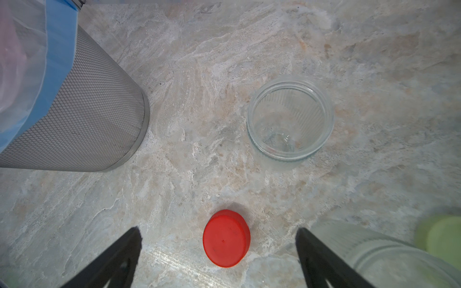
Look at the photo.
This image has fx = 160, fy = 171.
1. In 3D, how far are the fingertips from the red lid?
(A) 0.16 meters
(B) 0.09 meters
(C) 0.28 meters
(A) 0.16 meters
